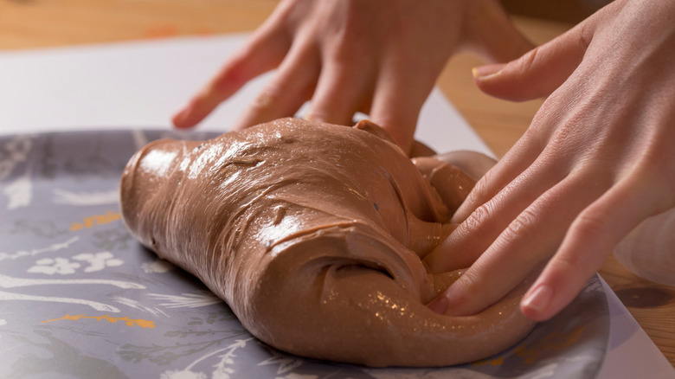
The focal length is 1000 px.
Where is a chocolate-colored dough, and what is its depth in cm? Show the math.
Location: (315, 240)
Opposite edges: (131, 160), (526, 330)
Size in pixels = √((526 − 131)² + (330 − 160)²) = 430 px
Physical size ≈ 17.5 cm
Distance from the camera = focal length × physical size ÷ size in pixels = 1000 × 17.5 ÷ 430 = 40.7 cm
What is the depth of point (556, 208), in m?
0.388
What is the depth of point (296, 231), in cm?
38.6
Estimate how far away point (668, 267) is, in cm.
45.0
